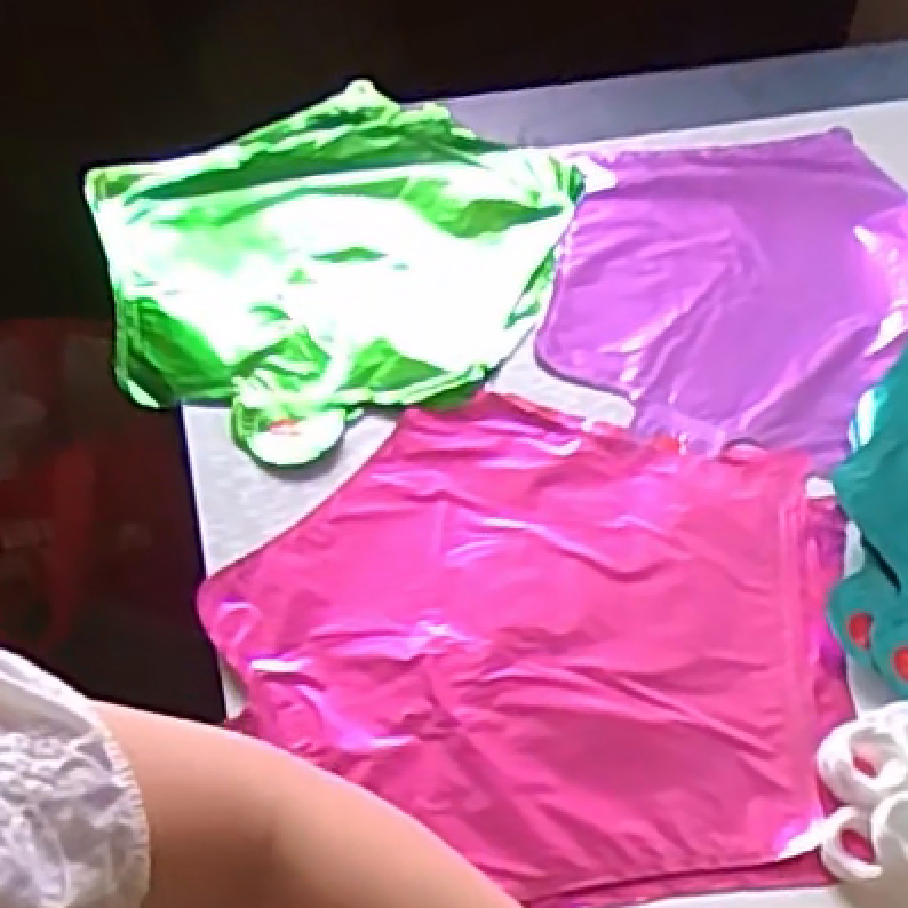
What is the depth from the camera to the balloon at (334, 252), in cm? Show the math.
Edges: (83, 187), (585, 187)
Actual size across the view ≈ 25.5 cm
Apparent size = 585 - 83 = 502 px
Focal length ≈ 1290 px
Distance from the camera = focal length · actual size / apparent size = 1290 · 25.5 / 502 = 65.5 cm
